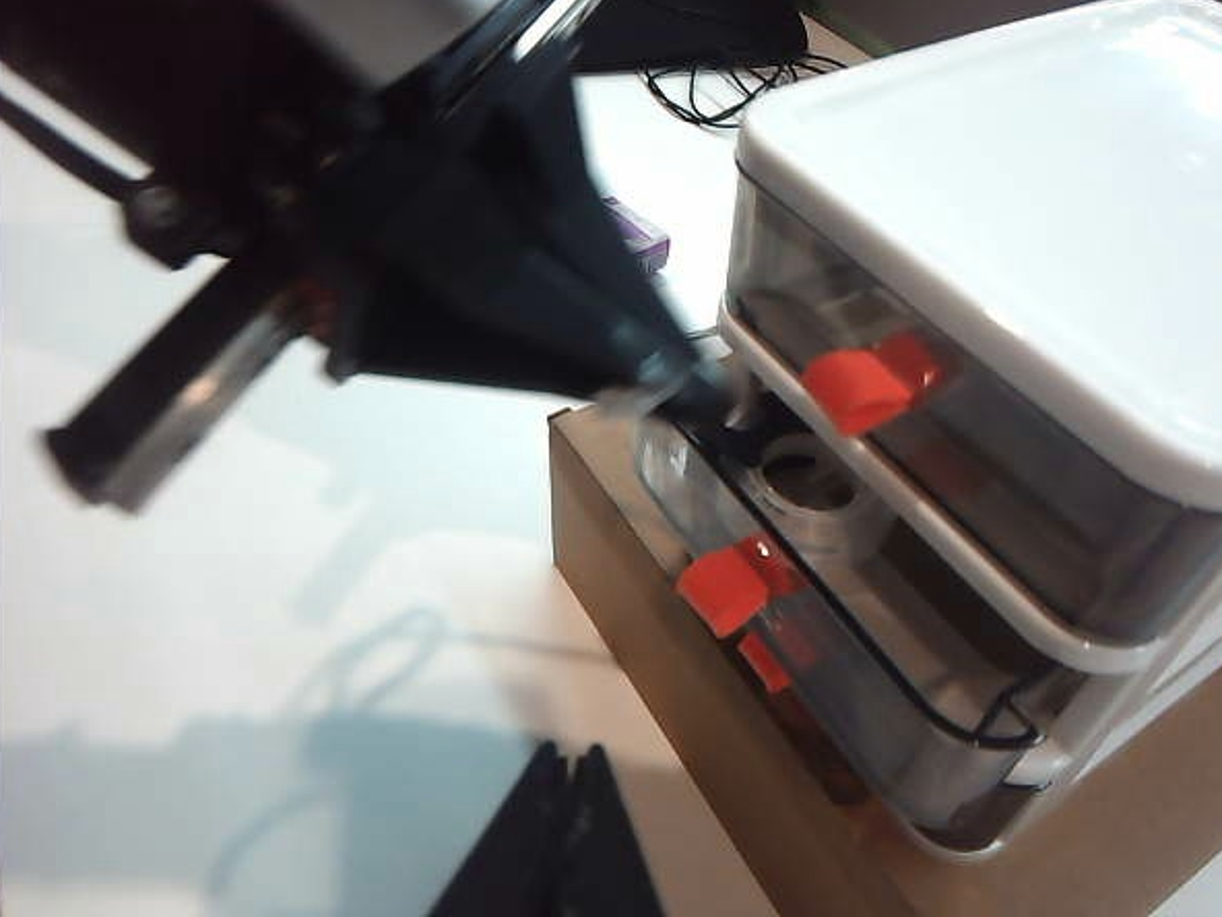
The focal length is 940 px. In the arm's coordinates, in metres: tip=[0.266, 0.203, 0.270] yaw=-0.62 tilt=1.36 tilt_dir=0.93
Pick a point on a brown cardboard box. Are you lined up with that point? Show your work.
Brown cardboard box: pixel (1148, 818)
Going straight down, the gripper lands: below the image
Gap right in the image ≈ 0.157 m
Gap up in the image ≈ 0.071 m
Image right, in the arm's axes = (cos(yaw), sin(yaw)) = (cos(-0.62), sin(-0.62)) = (0.814, -0.581)
Image up, in the arm's axes = (-sin(yaw), cos(yaw)) = (0.581, 0.814)
Move = gap right × image right + gap up × image up = 0.157 × (0.814, -0.581) + 0.071 × (0.581, 0.814) = (0.169, -0.033) m
New position = tip + move = (0.266, 0.203) + (0.169, -0.033) = (0.435, 0.170) m
Distance to move = √(0.169² + (-0.033)²) = 0.172 m
Lined up (within 0.02 m)? 0.172 ≥ 0.02, so no
